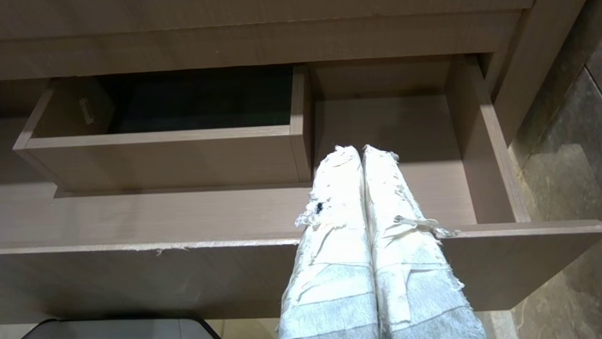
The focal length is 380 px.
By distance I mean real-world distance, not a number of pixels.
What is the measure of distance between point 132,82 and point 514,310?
0.947m

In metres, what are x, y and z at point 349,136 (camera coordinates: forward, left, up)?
(0.709, -0.090, 0.062)

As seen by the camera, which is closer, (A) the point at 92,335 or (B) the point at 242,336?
(A) the point at 92,335

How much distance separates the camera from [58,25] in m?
0.517

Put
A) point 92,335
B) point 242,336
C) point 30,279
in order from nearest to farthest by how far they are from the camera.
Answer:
point 30,279 → point 92,335 → point 242,336

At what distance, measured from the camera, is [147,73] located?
90.2 cm

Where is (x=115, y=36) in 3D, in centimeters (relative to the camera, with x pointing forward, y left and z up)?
(53.2, 24.6, 17.7)

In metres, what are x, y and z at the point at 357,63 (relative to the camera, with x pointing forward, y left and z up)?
(0.704, -0.103, 0.194)

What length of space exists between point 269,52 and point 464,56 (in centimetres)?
31.3

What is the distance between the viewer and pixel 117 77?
843 millimetres

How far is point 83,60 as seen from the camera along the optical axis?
1.870 feet

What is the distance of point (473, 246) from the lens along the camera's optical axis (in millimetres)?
355

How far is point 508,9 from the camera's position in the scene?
0.480 meters

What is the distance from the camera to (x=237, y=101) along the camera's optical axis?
85.1 cm

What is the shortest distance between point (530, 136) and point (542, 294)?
0.893 feet

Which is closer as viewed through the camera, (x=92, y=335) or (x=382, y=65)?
(x=92, y=335)

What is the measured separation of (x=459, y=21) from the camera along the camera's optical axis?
497 millimetres

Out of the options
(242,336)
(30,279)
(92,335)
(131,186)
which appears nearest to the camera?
(30,279)

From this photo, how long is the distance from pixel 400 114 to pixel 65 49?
54.5 centimetres

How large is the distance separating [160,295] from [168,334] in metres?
0.099

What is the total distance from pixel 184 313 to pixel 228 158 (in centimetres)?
23.4

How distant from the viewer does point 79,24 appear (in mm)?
514

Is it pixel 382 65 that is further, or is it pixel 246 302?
pixel 382 65
